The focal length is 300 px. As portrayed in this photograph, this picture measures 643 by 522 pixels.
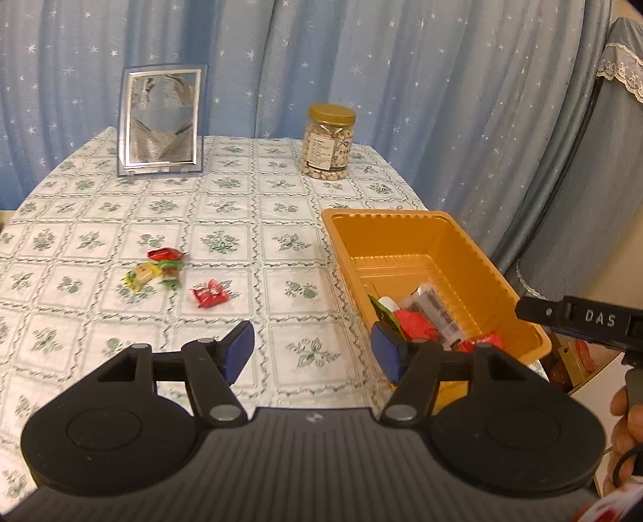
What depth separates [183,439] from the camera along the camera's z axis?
0.048 metres

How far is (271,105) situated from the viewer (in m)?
0.721

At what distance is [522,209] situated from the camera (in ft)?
3.622

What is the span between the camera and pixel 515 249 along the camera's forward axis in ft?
3.840

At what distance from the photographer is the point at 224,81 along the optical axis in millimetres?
629

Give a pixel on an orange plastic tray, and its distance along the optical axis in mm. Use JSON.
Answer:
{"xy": [474, 257], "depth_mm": 371}

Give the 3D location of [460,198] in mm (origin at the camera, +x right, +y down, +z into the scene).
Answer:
(617, -231, 1143)

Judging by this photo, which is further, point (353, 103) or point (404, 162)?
point (404, 162)

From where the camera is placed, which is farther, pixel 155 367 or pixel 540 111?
pixel 540 111

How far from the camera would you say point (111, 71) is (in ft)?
1.790

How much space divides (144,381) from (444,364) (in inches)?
3.58

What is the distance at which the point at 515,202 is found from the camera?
41.92 inches

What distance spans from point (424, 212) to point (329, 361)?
266 mm

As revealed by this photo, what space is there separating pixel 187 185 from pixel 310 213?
227 mm

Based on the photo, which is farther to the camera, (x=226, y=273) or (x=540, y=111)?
(x=540, y=111)

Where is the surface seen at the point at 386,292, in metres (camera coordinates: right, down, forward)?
(0.094, 0.049, 0.379)

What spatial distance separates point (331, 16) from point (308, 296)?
0.730m

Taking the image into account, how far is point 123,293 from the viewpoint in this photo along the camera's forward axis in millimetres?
301
